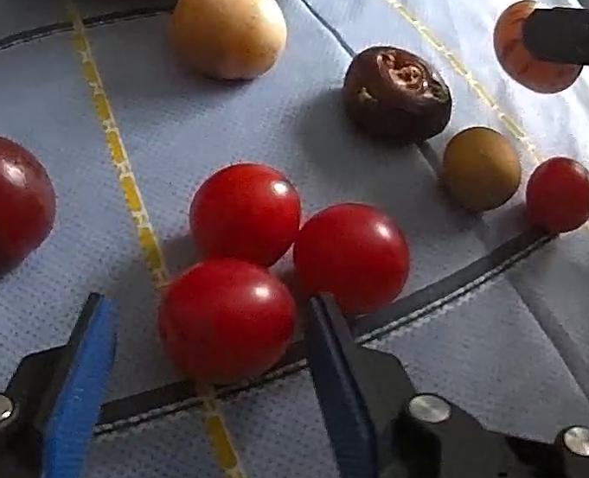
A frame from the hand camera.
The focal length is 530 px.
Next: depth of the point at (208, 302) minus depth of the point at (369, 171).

around -0.066 metres

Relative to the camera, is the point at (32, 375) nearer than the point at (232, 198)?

yes

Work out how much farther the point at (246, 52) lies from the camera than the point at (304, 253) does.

around 0.043 metres

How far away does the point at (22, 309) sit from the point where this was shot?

around 0.135 metres

